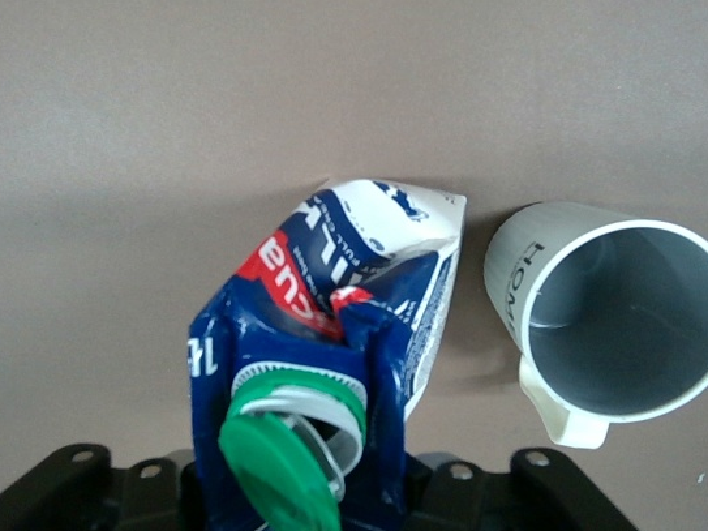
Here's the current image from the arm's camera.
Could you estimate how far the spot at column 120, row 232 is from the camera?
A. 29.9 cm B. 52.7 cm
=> A
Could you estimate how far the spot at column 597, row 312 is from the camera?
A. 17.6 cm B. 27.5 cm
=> B
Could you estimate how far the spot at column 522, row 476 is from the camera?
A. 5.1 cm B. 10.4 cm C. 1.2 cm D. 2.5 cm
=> B
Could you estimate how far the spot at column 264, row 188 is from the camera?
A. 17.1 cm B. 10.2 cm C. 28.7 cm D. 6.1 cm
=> C
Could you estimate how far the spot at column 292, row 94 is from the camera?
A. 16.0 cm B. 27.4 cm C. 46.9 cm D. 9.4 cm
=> B
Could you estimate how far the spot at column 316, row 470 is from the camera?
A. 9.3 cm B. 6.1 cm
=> A
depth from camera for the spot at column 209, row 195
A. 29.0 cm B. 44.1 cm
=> A
